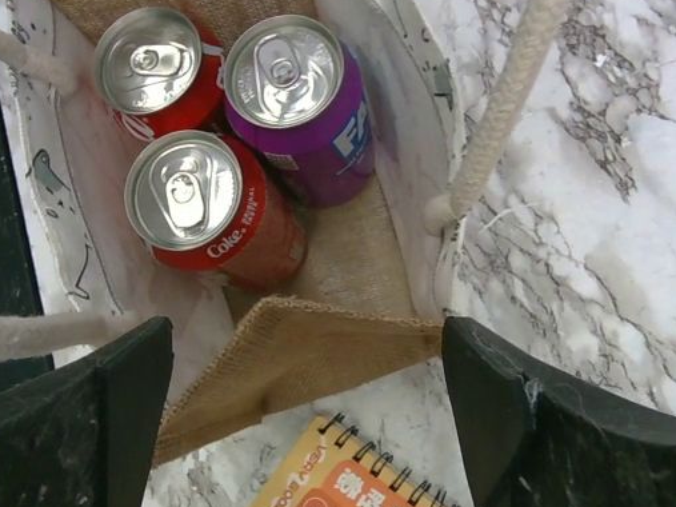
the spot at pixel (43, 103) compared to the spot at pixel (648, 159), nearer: The spot at pixel (43, 103).
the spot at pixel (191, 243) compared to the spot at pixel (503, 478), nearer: The spot at pixel (503, 478).
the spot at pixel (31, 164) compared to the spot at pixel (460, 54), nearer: The spot at pixel (31, 164).
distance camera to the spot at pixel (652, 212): 308 mm.
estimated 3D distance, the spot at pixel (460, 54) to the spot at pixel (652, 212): 153 mm.
